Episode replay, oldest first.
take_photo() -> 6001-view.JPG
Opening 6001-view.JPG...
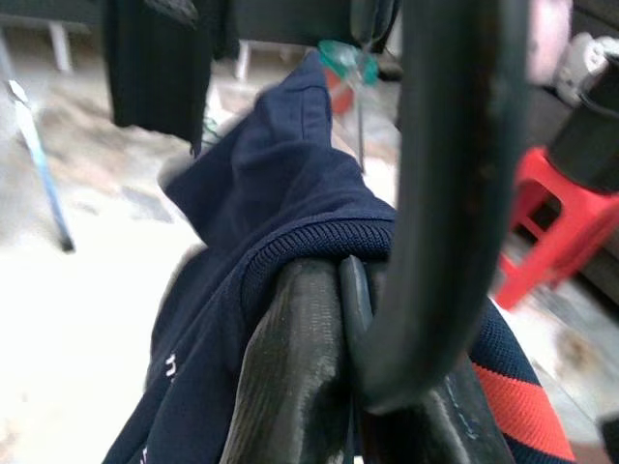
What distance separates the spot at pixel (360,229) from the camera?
Around 8.0cm.

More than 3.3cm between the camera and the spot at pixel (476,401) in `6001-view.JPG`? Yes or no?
Yes.

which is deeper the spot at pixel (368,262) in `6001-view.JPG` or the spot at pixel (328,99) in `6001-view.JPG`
The spot at pixel (328,99) in `6001-view.JPG`.

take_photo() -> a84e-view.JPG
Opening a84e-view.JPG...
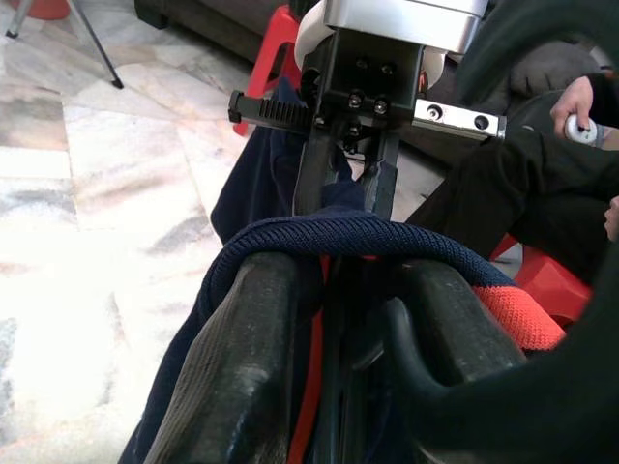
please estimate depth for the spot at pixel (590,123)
Around 75.6cm.

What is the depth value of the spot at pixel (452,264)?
Around 7.8cm.

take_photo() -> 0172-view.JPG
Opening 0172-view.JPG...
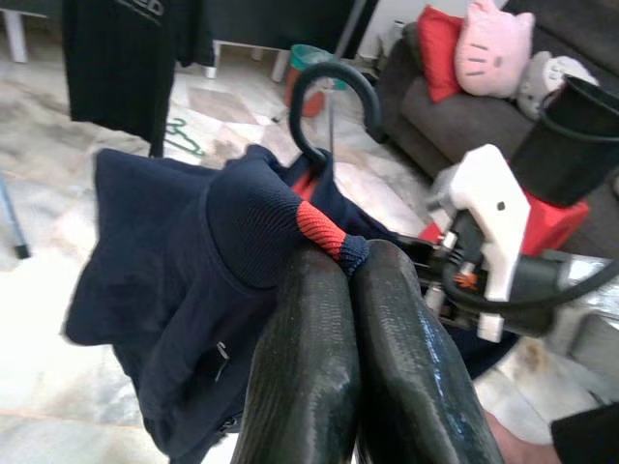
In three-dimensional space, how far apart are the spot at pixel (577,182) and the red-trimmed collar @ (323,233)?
Around 116.6cm.

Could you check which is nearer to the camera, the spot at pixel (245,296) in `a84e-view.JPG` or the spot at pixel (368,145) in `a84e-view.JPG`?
The spot at pixel (245,296) in `a84e-view.JPG`.

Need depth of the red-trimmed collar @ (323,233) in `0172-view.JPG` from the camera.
Around 8.2cm.

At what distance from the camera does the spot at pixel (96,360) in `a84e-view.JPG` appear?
Around 76.2cm.

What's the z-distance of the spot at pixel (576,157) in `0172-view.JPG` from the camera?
Around 98.0cm.

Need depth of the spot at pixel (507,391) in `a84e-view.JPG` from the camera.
Around 5.6cm.

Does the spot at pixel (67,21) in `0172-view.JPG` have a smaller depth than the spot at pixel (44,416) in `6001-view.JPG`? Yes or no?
No.

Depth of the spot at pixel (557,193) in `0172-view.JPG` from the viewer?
Around 105.1cm.

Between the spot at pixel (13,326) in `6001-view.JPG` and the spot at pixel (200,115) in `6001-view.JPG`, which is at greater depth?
The spot at pixel (200,115) in `6001-view.JPG`.

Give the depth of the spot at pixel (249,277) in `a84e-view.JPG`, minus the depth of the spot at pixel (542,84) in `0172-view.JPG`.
-133.6cm.

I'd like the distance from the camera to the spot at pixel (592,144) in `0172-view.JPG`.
Around 94.8cm.

